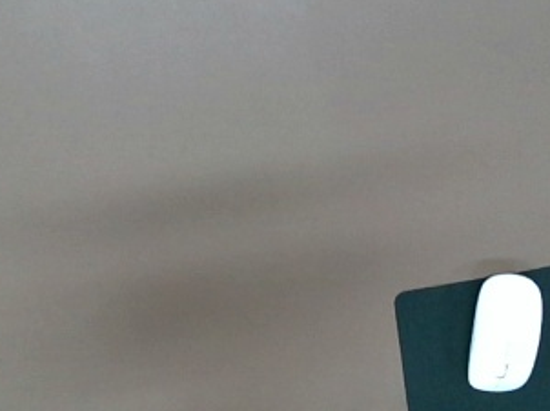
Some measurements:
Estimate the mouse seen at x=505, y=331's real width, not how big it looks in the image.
61 mm
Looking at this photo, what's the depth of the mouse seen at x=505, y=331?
626 mm
